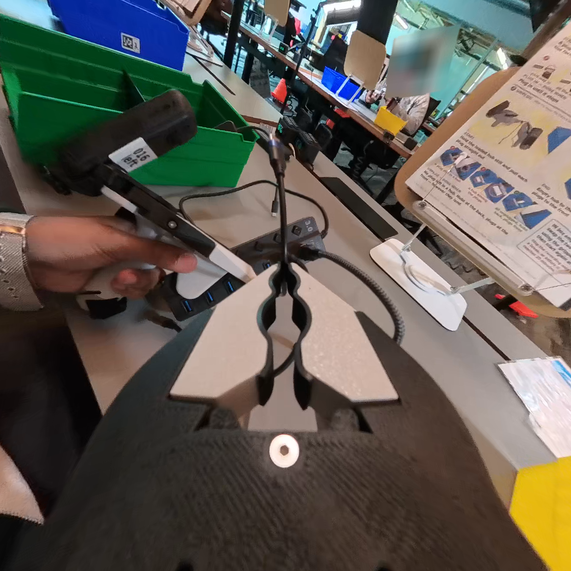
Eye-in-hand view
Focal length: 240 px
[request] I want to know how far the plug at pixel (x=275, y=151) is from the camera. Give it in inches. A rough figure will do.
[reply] Approx. 5 inches.
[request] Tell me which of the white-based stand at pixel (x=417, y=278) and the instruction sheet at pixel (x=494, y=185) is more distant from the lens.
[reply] The white-based stand.
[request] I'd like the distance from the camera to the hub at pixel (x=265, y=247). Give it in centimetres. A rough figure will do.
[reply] Approx. 25 centimetres.
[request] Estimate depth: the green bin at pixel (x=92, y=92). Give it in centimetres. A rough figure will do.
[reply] Approx. 39 centimetres.
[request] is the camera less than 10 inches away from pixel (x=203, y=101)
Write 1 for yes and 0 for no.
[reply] 0
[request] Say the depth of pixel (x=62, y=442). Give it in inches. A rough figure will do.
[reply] Approx. 9 inches.
